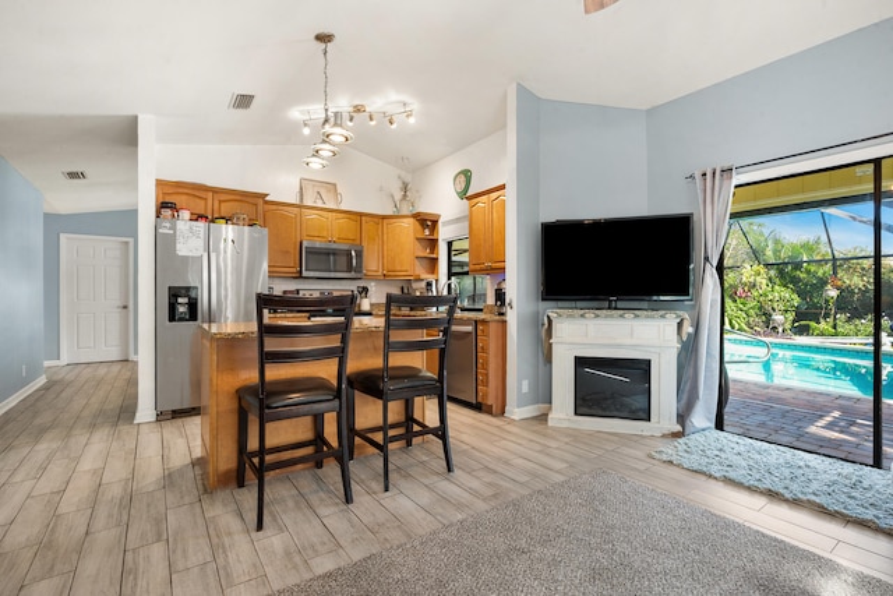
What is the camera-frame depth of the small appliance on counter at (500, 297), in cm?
473.8
